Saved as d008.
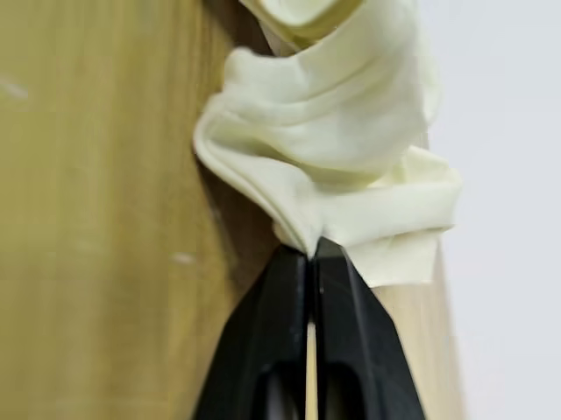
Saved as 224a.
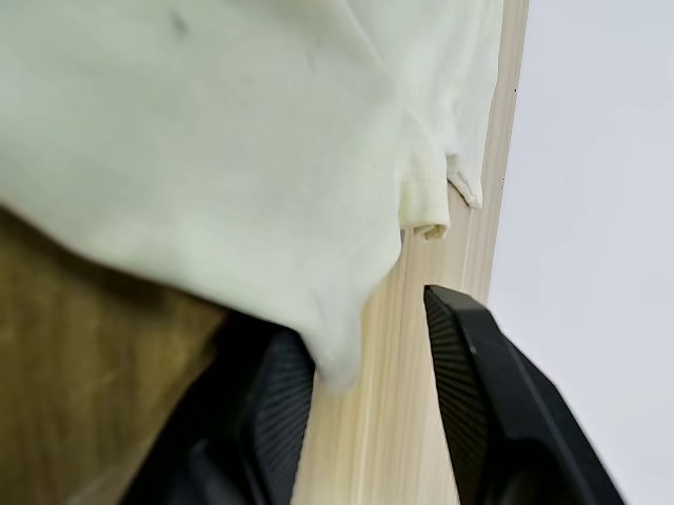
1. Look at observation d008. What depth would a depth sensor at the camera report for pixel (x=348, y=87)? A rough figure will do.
I'd say 10 cm.
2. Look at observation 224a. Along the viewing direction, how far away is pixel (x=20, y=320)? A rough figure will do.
Roughly 6 cm.
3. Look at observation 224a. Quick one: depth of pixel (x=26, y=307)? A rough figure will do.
Pixel (x=26, y=307) sits about 6 cm away.
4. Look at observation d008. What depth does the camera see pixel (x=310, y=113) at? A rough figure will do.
Around 10 cm.
